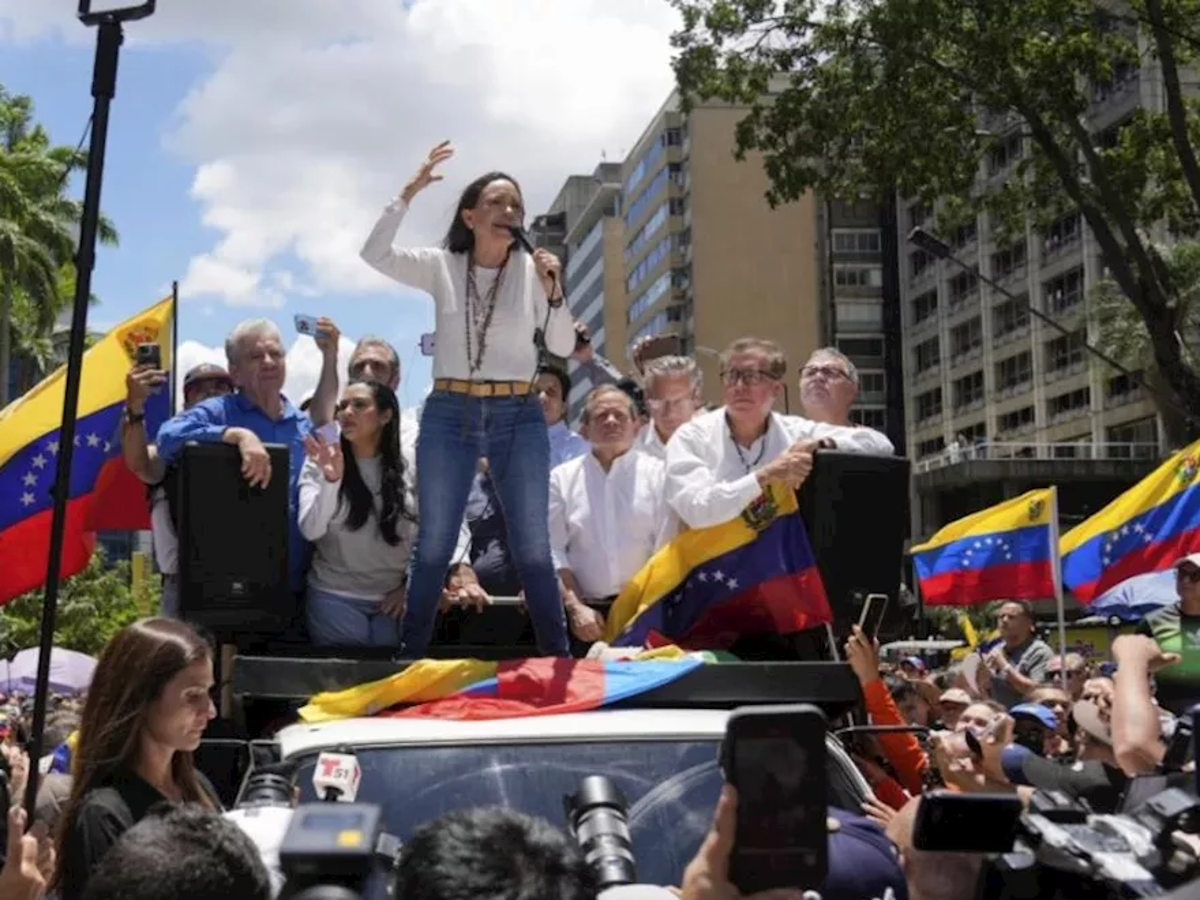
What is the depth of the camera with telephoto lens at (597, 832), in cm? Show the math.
Edge pixels: (590, 775), (609, 888)
Actual size ≈ 16.4 cm
Size in pixels = √((609 − 590)² + (888 − 775)²) = 115 px
Focal length ≈ 1880 px
Distance from the camera = focal length × actual size / size in pixels = 1880 × 16.4 / 115 = 268.1 cm
